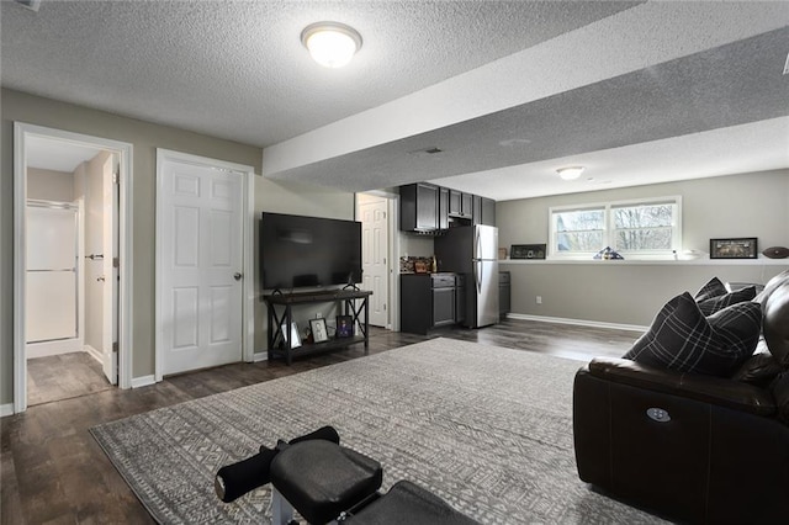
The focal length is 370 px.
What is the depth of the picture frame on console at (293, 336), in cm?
422.3
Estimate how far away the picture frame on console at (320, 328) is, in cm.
449.6
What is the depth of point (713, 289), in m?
2.787
